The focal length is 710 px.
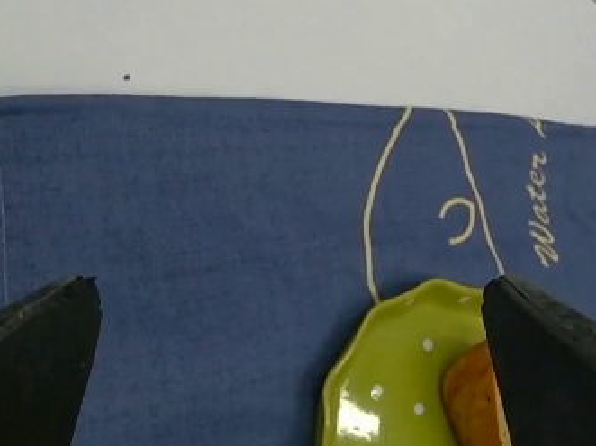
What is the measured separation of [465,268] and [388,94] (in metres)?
0.13

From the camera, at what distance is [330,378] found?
375 mm

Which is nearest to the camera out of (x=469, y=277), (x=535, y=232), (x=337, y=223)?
(x=337, y=223)

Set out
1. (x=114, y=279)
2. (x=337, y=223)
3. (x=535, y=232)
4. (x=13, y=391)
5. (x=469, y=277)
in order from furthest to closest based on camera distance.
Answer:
(x=535, y=232) > (x=469, y=277) > (x=337, y=223) > (x=114, y=279) > (x=13, y=391)

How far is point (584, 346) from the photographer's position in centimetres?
9.9

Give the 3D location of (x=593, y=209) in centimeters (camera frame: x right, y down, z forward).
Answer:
(23.2, -1.1, 54.5)

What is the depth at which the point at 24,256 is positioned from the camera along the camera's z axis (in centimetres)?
31.9

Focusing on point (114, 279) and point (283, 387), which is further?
point (283, 387)

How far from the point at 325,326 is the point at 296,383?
3.7 centimetres

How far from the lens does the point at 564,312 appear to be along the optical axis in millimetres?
116

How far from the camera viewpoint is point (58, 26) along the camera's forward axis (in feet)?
1.17

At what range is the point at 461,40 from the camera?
20.36 inches

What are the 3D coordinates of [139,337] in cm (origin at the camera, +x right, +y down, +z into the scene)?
(-7.5, 5.4, 33.9)

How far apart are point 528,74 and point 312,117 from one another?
222mm

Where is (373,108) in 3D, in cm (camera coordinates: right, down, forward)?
(4.9, -7.4, 45.1)

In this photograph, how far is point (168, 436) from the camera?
0.34 meters

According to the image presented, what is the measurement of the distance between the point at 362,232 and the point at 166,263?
12.7 centimetres

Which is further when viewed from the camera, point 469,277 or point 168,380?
point 469,277

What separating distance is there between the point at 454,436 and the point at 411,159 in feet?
0.57

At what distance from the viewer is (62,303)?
0.13 m

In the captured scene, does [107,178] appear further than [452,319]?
No

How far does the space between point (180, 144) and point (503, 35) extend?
0.30 meters

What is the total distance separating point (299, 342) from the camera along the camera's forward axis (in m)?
0.38
